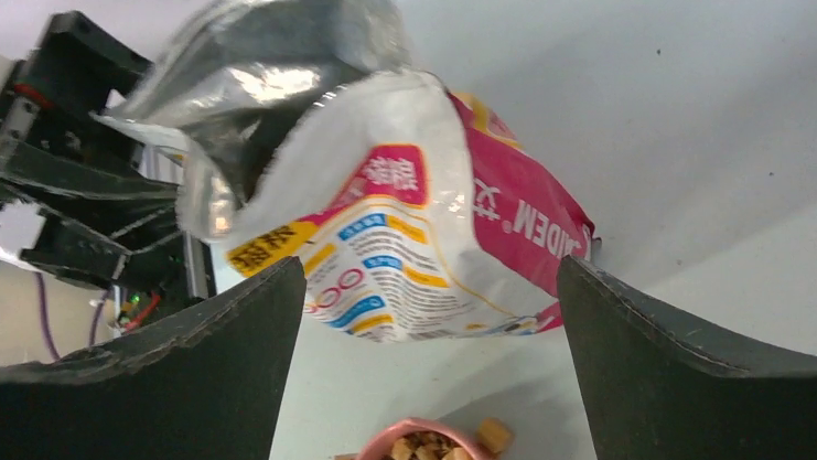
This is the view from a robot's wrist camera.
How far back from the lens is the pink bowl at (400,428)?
Approx. 37.6 centimetres
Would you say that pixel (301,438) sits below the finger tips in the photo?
Yes
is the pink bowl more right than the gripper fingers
No
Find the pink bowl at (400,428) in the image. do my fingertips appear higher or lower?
Higher
